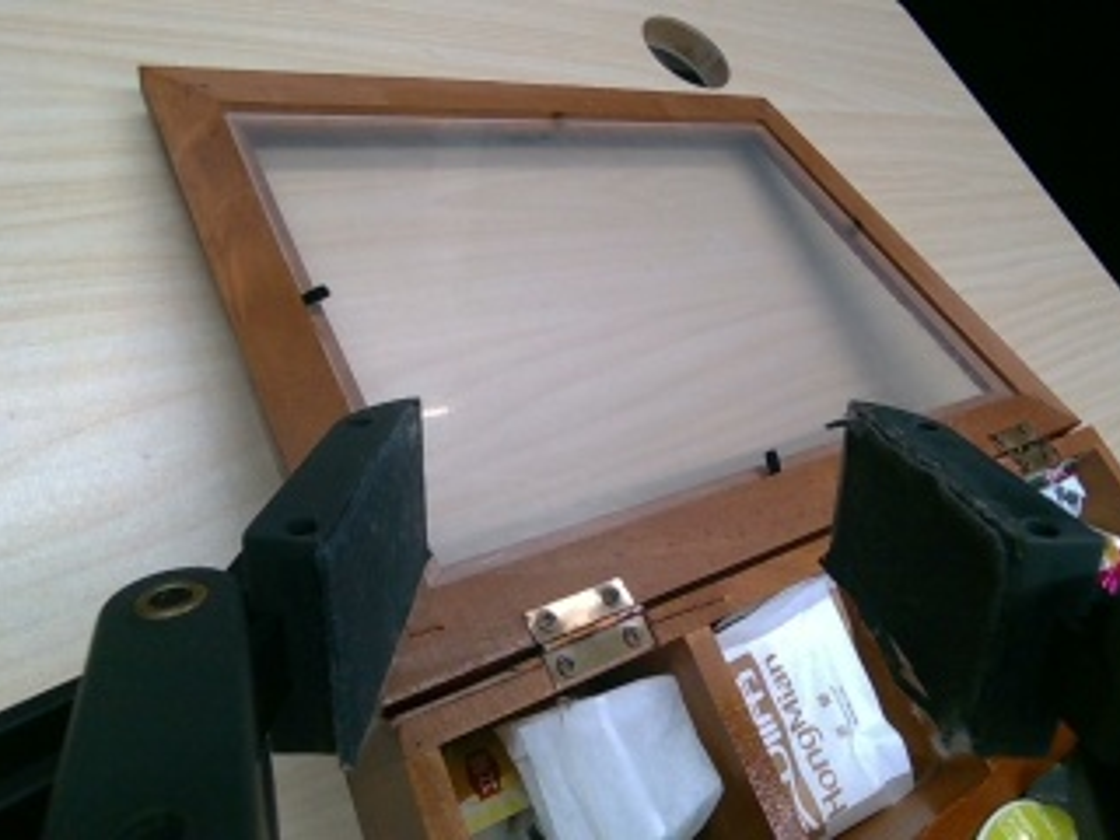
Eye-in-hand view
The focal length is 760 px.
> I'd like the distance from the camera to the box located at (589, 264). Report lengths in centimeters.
The box located at (589, 264) sits about 27.1 cm away.
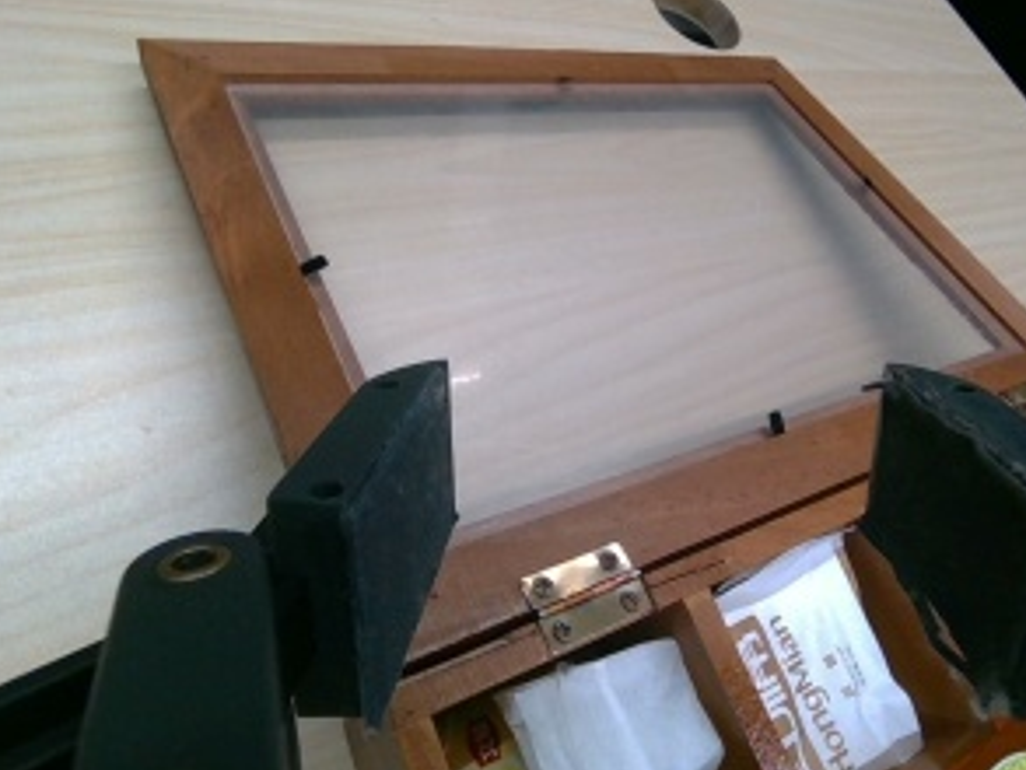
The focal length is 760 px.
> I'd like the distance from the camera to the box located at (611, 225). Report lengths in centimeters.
The box located at (611, 225) sits about 27.4 cm away.
